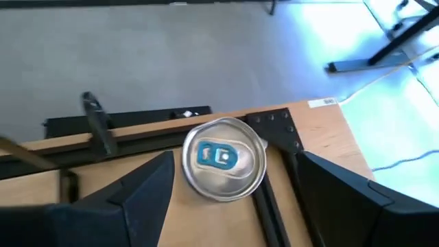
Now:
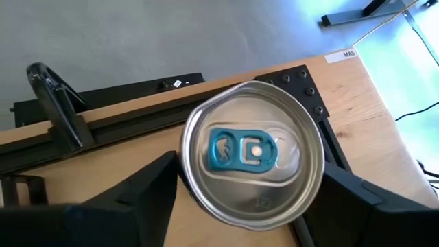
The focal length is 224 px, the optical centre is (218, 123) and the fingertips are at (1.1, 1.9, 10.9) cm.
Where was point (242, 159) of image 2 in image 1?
[216, 160]
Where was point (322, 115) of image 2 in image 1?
[298, 148]
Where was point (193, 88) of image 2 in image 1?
[198, 118]
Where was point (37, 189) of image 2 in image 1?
[74, 182]
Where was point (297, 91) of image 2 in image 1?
[278, 128]
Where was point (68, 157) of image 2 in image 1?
[98, 161]
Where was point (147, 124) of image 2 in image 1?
[159, 142]
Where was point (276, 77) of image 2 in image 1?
[262, 116]
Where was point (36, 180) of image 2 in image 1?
[74, 176]
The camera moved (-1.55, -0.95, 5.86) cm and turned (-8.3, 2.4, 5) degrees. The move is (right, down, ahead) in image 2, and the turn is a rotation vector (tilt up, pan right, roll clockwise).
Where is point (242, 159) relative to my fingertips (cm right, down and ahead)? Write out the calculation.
In image 1: (216, 160)
Lens distortion: small
Without the rotation = (216, 160) rotated by (8.3, -2.4, -5) degrees = (208, 128)
Parallax in x = 208 − 242 = -34 px
Pixels from centre = 208 − 218 = -10 px
Depth = (focal length × move right − pixels from centre × move ahead) ÷ parallax = (224 × (-1.55) − (-10) × 5.86) ÷ (-34) = (-347.2 − (-58.6)) ÷ (-34) = -288.6 ÷ (-34) = 8.5 cm
Right of the camera = (x − centre x) × depth ÷ focal length = (242 − 218) × 8.5 ÷ 224 = 0.9 cm
Down from the camera = (y − centre y) × depth ÷ focal length = (159 − 123) × 8.5 ÷ 224 = 1.4 cm
Offset = (right, down, depth) − fingertips = (0.9, 1.4, 8.5) − (1.1, 1.9, 10.9) = (-0.2, -0.5, -2.4) cm
Between the fingers? maybe
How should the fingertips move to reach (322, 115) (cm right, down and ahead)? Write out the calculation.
In image 1: (298, 148)
Lens distortion: small
Without the rotation = (298, 148) rotated by (8.3, -2.4, -5) degrees = (288, 109)
Parallax in x = 288 − 322 = -34 px
Pixels from centre = 288 − 218 = 70 px
Depth = (focal length × move right − pixels from centre × move ahead) ÷ parallax = (224 × (-1.55) − 70 × 5.86) ÷ (-34) = (-347.2 − 410.2) ÷ (-34) = -757.4 ÷ (-34) = 22.3 cm
Right of the camera = (x − centre x) × depth ÷ focal length = (322 − 218) × 22.3 ÷ 224 = 10.4 cm
Down from the camera = (y − centre y) × depth ÷ focal length = (115 − 123) × 22.3 ÷ 224 = -0.8 cm
Offset = (right, down, depth) − fingertips = (10.4, -0.8, 22.3) − (1.1, 1.9, 10.9) = (9.3, -2.7, 11.4) cm
Between the fingers? no
